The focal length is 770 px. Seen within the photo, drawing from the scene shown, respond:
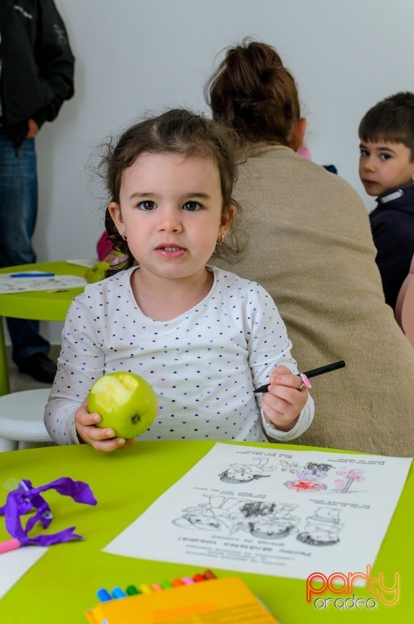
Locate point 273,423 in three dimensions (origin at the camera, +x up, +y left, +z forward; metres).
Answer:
(-0.18, -0.11, 1.24)

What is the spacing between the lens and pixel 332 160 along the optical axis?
4.55 m

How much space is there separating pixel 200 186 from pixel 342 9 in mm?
3520

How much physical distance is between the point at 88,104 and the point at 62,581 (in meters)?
4.15

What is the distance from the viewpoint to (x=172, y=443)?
105 centimetres

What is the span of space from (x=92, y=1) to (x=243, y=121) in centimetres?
287

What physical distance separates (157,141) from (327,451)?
0.61 meters

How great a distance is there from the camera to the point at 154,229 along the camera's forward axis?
1.24 meters

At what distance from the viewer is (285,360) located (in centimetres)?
134

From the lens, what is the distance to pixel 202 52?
4.48 meters

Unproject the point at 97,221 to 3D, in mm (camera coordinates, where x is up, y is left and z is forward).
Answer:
(542, 654, 4586)

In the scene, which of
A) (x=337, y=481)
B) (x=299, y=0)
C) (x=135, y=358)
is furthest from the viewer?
(x=299, y=0)

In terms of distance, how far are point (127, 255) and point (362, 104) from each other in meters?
3.20

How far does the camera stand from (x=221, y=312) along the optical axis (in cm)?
136

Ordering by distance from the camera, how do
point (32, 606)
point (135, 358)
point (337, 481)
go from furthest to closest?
point (135, 358), point (337, 481), point (32, 606)

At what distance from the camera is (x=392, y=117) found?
307 centimetres

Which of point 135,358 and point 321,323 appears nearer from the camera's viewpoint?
point 135,358

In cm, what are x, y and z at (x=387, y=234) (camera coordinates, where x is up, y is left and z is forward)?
(27, -62, 263)

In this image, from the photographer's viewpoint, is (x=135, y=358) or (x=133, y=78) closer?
(x=135, y=358)

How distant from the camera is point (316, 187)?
6.10 ft

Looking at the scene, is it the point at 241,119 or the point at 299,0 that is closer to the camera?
the point at 241,119

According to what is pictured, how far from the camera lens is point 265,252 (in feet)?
5.73

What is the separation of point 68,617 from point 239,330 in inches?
30.5
